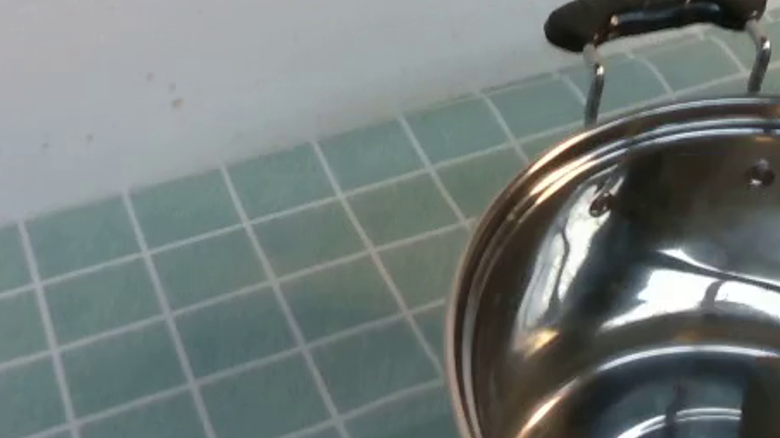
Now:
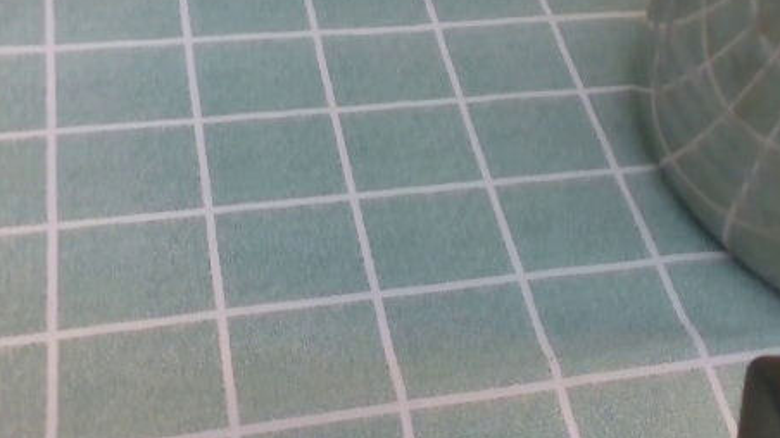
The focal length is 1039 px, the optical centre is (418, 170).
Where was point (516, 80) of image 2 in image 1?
out of view
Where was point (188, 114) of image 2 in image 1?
out of view
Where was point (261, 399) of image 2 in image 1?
out of view
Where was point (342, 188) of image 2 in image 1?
out of view
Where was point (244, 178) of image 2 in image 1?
out of view
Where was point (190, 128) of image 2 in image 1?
out of view
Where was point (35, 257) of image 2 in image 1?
out of view
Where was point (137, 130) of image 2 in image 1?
out of view
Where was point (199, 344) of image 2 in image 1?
out of view
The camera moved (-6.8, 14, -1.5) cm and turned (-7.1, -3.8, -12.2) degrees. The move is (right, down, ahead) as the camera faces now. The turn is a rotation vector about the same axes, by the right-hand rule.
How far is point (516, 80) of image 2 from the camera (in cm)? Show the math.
In image 1: out of view, so can't triangulate
Depth by eye: about 41.3 cm
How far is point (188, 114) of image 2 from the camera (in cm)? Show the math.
In image 1: out of view, so can't triangulate
Depth by eye: about 38.0 cm
